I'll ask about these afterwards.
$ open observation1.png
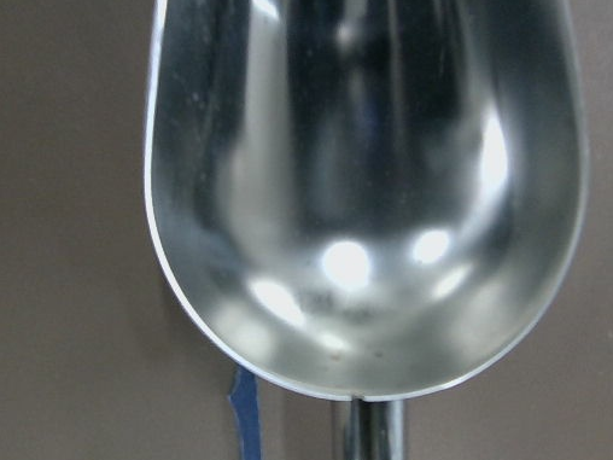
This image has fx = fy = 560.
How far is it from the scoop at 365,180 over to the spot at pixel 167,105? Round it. 0.05 m
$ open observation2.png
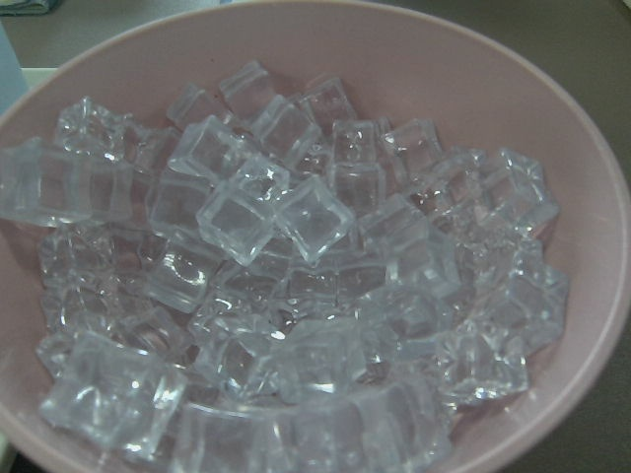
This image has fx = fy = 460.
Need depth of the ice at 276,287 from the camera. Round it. 0.19 m
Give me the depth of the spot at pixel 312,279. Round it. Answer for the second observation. 0.19 m
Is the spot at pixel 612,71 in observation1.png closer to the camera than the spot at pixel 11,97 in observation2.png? yes
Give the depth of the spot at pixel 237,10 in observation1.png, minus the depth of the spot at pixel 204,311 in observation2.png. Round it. -0.05 m
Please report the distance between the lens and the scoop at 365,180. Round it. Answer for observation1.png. 0.14 m
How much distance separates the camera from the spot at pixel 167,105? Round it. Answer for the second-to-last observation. 0.13 m
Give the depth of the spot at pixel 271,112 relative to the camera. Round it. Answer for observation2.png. 0.21 m
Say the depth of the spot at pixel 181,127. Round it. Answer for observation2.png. 0.20 m
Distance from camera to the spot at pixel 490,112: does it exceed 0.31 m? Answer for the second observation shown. no
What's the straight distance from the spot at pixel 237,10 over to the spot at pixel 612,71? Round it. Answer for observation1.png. 0.11 m
